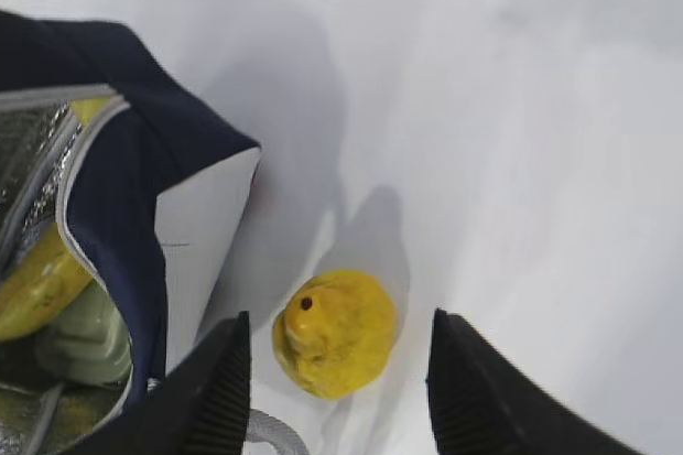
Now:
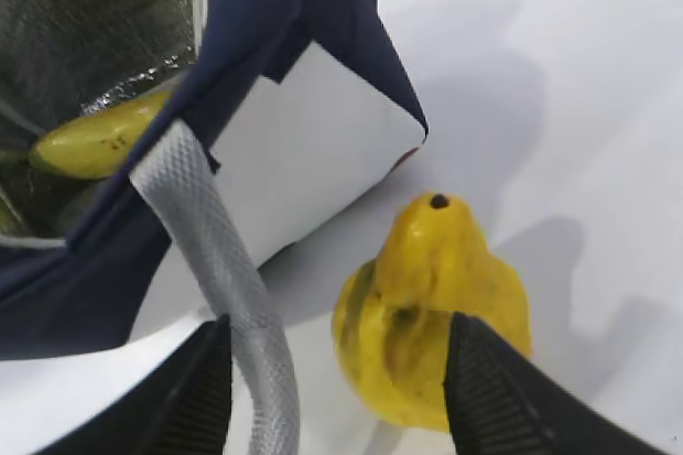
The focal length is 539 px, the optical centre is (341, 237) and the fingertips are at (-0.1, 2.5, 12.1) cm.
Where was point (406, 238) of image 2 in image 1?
[298, 329]
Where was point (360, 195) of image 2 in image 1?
[239, 217]
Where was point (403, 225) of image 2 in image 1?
[292, 322]
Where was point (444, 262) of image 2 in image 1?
[326, 331]
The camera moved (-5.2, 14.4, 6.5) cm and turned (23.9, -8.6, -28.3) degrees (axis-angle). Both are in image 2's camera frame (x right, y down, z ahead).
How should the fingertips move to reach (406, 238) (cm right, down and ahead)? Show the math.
Match in image 1: (298, 329)
Lens distortion: small
Corrected for the turn = (298, 329) rotated by (-23.9, 8.6, 28.3) degrees = (271, 564)
Shift in y = 564 - 238 = 326 px
Pixels from centre = 564 - 237 = 327 px
Depth = (focal length * move down - pixels from centre * move ahead) / shift = (539 * 14.4 - 327 * 6.5) / 326 = (7761.6 - 2125.5) / 326 = 5636.1 / 326 = 17.3 cm
Right of the camera = (x - centre x) * depth / focal length = (406 - 341) * 17.3 / 539 = 2.1 cm
Down from the camera = (y - centre y) * depth / focal length = (238 - 237) * 17.3 / 539 = 0.0 cm
Offset = (right, down, depth) - fingertips = (2.1, 0.0, 17.3) - (-0.1, 2.5, 12.1) = (2.2, -2.5, 5.2) cm
Between the fingers? no
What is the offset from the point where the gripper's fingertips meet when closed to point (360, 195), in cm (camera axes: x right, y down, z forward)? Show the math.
Match in image 1: (239, 217)
Lens distortion: small
Corrected for the turn = (239, 217) rotated by (-23.9, 8.6, 28.3) degrees = (281, 412)
Shift in y = 412 - 195 = 217 px
Pixels from centre = 412 - 237 = 175 px
Depth = (focal length * move down - pixels from centre * move ahead) / shift = (539 * 14.4 - 175 * 6.5) / 217 = (7761.6 - 1137.5) / 217 = 6624.1 / 217 = 30.5 cm
Right of the camera = (x - centre x) * depth / focal length = (360 - 341) * 30.5 / 539 = 1.1 cm
Down from the camera = (y - centre y) * depth / focal length = (195 - 237) * 30.5 / 539 = -2.4 cm
Offset = (right, down, depth) - fingertips = (1.1, -2.4, 30.5) - (-0.1, 2.5, 12.1) = (1.2, -4.9, 18.4) cm
Between the fingers? no
